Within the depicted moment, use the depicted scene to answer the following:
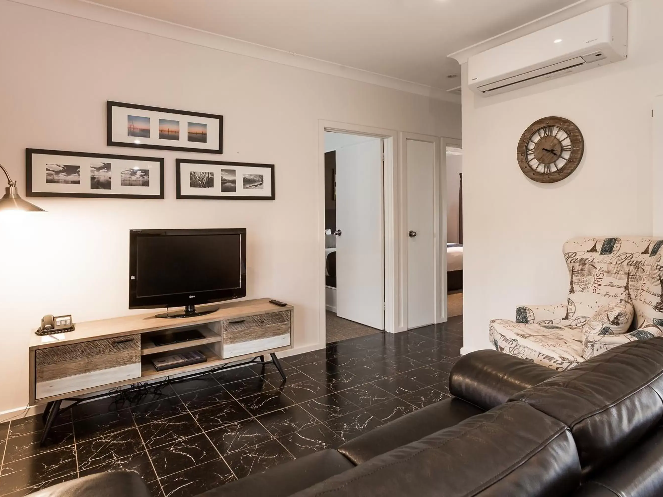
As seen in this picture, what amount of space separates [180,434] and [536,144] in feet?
10.5

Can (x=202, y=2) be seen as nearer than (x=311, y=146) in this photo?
Yes

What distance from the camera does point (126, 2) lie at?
2.81 m

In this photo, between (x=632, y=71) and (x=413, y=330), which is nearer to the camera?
(x=632, y=71)

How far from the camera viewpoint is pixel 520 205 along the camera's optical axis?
3.49 m

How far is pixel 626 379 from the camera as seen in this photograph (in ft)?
3.10

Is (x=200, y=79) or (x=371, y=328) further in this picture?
(x=371, y=328)

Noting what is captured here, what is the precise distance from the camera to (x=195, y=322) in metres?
2.88

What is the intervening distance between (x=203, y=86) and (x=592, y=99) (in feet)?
9.29

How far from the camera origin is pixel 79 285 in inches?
113

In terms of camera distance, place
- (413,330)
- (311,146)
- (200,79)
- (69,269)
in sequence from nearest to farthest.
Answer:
(69,269) → (200,79) → (311,146) → (413,330)

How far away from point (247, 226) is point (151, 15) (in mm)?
1677

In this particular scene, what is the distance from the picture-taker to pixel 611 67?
2954 mm

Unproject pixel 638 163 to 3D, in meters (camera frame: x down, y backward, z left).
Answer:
(-0.55, -2.85, -1.97)

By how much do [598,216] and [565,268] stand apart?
1.40 feet

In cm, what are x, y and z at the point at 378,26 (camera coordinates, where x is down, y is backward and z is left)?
(-167, -327, -35)

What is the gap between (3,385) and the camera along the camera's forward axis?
2.62m

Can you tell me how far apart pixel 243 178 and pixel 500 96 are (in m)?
2.22

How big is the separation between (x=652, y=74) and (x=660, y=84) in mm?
77

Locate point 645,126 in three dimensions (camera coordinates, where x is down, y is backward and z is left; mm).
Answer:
(-777, -2816, -1988)

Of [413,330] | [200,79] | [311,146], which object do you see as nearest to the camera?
[200,79]

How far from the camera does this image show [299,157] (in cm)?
389

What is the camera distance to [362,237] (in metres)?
4.90
